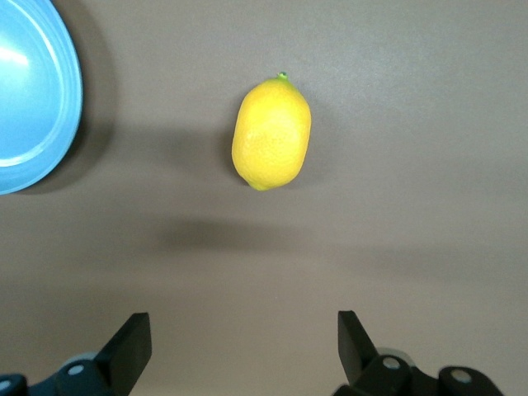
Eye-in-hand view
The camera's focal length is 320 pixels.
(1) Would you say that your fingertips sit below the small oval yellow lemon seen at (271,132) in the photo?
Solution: yes
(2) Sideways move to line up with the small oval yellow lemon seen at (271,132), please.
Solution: 15 mm right
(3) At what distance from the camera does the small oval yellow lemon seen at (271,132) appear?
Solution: ~227 mm
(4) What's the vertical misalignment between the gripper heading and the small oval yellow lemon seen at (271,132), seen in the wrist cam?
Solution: 99 mm up
